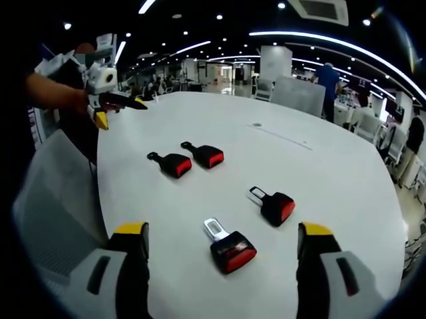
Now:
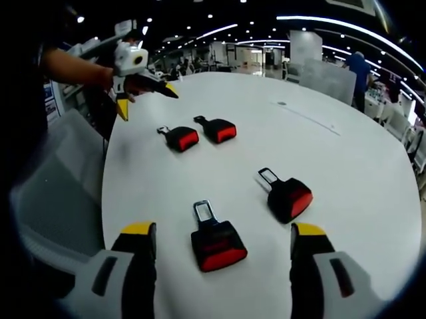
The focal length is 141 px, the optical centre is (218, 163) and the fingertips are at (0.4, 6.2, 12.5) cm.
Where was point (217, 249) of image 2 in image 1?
[235, 252]
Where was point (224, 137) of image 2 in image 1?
[214, 163]
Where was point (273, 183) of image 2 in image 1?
[263, 197]
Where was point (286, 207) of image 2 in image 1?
[277, 214]
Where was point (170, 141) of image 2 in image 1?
[165, 168]
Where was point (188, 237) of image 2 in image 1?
[207, 249]
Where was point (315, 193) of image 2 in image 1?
[296, 201]
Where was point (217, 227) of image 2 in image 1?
[230, 237]
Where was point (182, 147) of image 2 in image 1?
[178, 174]
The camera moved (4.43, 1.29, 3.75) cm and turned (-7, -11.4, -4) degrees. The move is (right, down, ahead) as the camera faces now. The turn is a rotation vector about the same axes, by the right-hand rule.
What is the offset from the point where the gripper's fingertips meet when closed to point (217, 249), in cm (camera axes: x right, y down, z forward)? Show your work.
Same point in image 1: (235, 252)
Lens distortion: large, but it has little effect on this depth
Corrected for the turn = (235, 252) rotated by (7, 11.4, 4) degrees = (257, 234)
Parallax in x = 257 − 217 = 40 px
Pixels from centre = 257 − 218 = 39 px
Depth = (focal length × move right − pixels from centre × move ahead) ÷ parallax = (141 × 4.43 − 39 × 3.75) ÷ 40 = (624.63 − 146.25) ÷ 40 = 478.38 ÷ 40 = 12.0 cm
Right of the camera ≈ -0.1 cm
Down from the camera ≈ 8.4 cm
Offset = (right, down, depth) − fingertips = (-0.1, 8.4, 12.0) − (0.4, 6.2, 12.5) = (-0.5, 2.2, -0.5) cm
Between the fingers? no
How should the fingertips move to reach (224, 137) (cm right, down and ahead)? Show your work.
Same point in image 1: (214, 163)
Lens distortion: small
Corrected for the turn = (214, 163) rotated by (7, 11.4, 4) degrees = (243, 146)
Parallax in x = 243 − 224 = 19 px
Pixels from centre = 243 − 218 = 25 px
Depth = (focal length × move right − pixels from centre × move ahead) ÷ parallax = (141 × 4.43 − 25 × 3.75) ÷ 19 = (624.63 − 93.75) ÷ 19 = 530.88 ÷ 19 = 27.9 cm
Right of the camera = (x − centre x) × depth ÷ focal length = (224 − 218) × 27.9 ÷ 141 = 1.2 cm
Down from the camera = (y − centre y) × depth ÷ focal length = (137 − 163) × 27.9 ÷ 141 = -5.1 cm
Offset = (right, down, depth) − fingertips = (1.2, -5.1, 27.9) − (0.4, 6.2, 12.5) = (0.8, -11.3, 15.4) cm
Between the fingers? no
